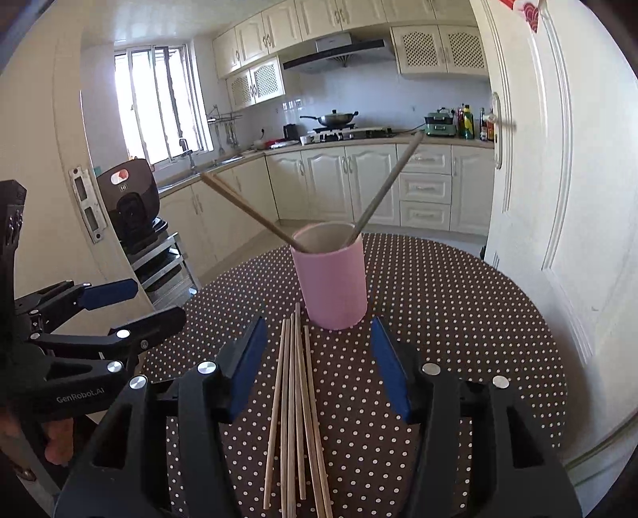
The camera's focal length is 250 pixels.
Q1. For the log: distance between the dark polka-dot cloth @ (x=468, y=319) and the pink cup @ (x=331, y=274)?
(1) 7.1 inches
(2) 12.2 inches
A1. (1)

Q2. The pink cup less wide than 1.3 inches?
(1) No
(2) Yes
A2. (1)

Q3. How big is the pink cup along its longest side?
(1) 5.0 inches
(2) 10.0 inches
(3) 1.3 inches
(4) 2.5 inches
A3. (1)

Q4. Depth estimate for the dark polka-dot cloth, please.
(1) 18.0 inches
(2) 10.1 inches
A4. (2)

